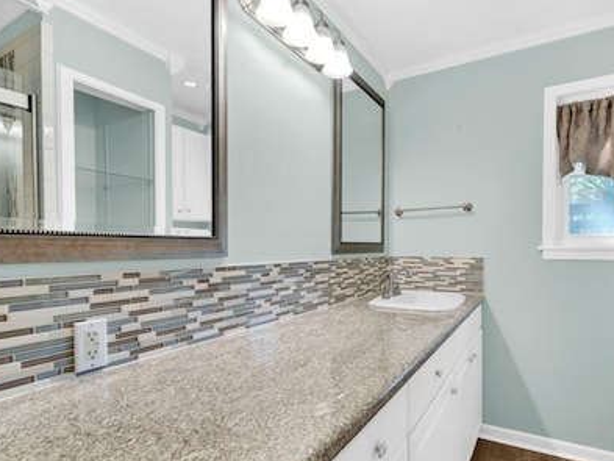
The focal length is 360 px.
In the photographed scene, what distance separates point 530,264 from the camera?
2.05 metres

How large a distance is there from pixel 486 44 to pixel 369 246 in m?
1.41

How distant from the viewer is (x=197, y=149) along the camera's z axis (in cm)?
117

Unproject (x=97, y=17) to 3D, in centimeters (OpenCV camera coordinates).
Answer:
(-50, -50, 95)

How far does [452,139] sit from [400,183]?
1.39ft

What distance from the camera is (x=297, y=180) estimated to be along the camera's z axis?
164 centimetres

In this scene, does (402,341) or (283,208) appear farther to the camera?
(283,208)

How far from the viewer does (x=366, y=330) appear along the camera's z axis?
129cm

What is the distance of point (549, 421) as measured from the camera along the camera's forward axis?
1.94 metres

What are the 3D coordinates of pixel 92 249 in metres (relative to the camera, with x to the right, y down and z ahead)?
(-0.49, 0.05, 0.88)

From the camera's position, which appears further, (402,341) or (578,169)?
(578,169)

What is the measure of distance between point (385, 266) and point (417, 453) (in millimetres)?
1539

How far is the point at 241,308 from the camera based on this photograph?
4.15ft

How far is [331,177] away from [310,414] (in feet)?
4.61

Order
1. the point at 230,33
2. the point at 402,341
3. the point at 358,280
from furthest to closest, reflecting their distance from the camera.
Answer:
the point at 358,280, the point at 230,33, the point at 402,341

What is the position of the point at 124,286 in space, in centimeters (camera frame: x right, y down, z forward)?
(-46, 15, 93)

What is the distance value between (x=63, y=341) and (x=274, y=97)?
1124 millimetres

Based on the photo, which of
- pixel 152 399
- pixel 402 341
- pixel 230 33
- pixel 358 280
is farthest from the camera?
pixel 358 280

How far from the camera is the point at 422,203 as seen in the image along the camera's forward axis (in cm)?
243

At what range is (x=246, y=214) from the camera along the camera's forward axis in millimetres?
1351

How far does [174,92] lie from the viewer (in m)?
1.13

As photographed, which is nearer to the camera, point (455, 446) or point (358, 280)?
point (455, 446)

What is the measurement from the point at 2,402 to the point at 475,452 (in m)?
2.26
